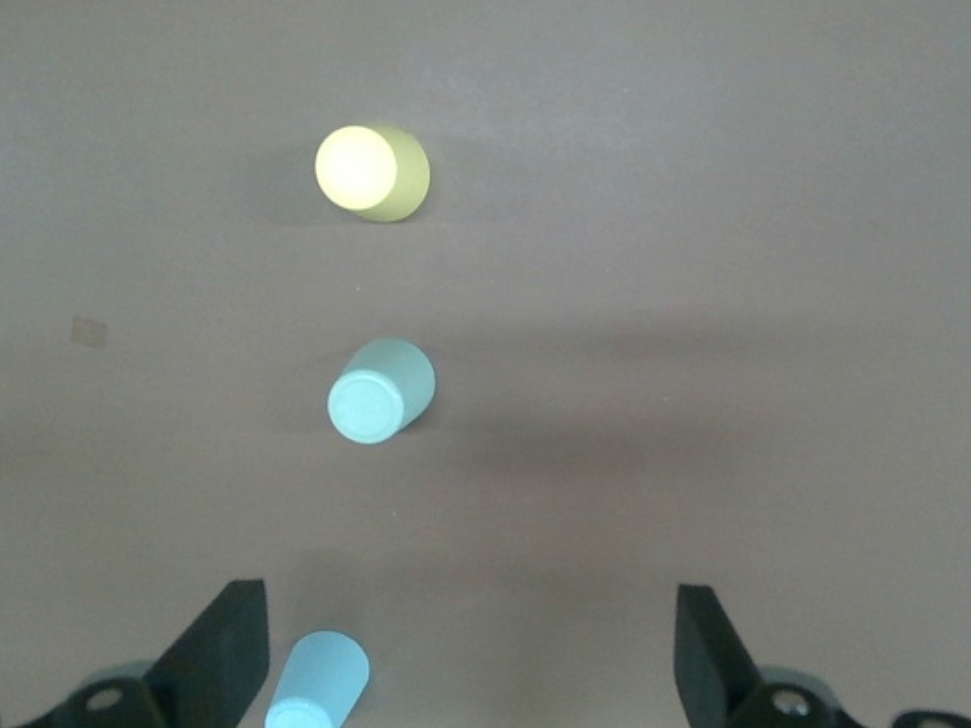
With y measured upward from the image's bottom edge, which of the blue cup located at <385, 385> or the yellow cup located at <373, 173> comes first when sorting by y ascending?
the blue cup
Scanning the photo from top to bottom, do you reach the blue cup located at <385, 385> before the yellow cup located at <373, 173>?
no
